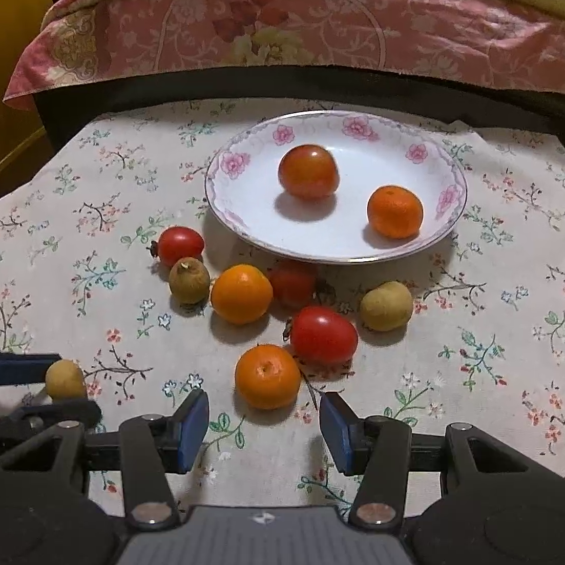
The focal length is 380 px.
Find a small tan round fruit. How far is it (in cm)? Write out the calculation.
Position in the image: (386, 308)
Opposite edges: (360, 316), (411, 297)
Apparent size = √((411 - 360)² + (316 - 297)²) = 54 px
Real size ≈ 2.9 cm
Depth = focal length · real size / apparent size = 380 · 2.9 / 54 = 20.4 cm
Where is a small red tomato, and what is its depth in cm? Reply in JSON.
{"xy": [178, 243], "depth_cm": 23.3}
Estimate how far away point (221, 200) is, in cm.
24.2
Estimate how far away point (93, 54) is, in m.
0.357
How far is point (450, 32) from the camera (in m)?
0.250
